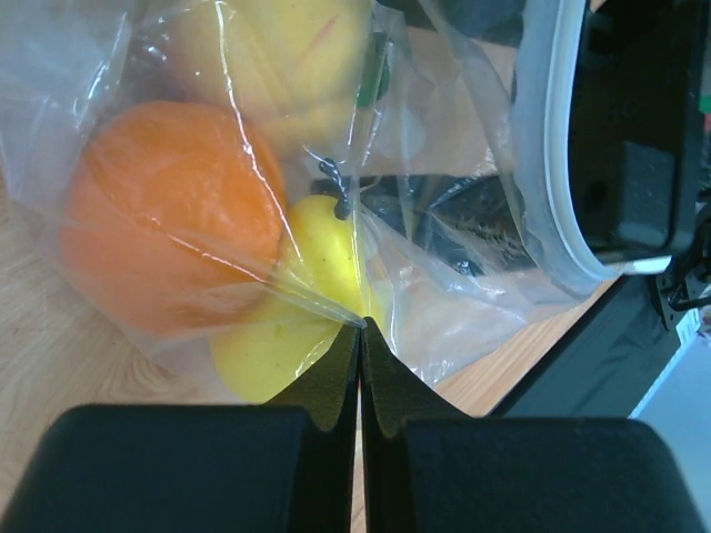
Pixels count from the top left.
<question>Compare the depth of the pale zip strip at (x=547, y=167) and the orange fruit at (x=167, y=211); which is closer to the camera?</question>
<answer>the pale zip strip</answer>
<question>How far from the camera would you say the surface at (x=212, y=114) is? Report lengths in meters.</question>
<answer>0.176 metres</answer>
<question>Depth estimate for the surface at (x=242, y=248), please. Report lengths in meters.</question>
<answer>0.172 metres</answer>
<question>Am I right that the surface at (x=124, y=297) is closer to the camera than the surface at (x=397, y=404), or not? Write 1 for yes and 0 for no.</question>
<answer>0</answer>
